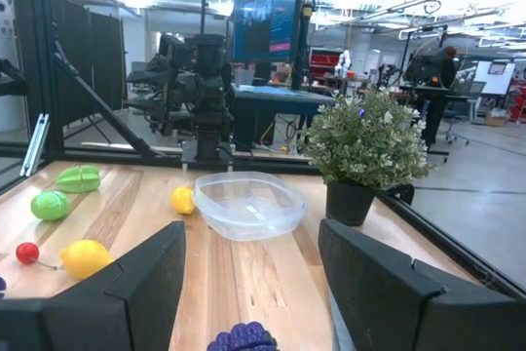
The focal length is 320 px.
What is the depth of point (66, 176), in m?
0.57
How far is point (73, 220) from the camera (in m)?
0.48
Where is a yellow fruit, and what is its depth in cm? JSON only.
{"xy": [87, 257], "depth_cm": 34.5}
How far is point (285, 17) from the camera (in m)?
1.02
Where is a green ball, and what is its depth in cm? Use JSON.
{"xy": [50, 204], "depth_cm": 45.8}
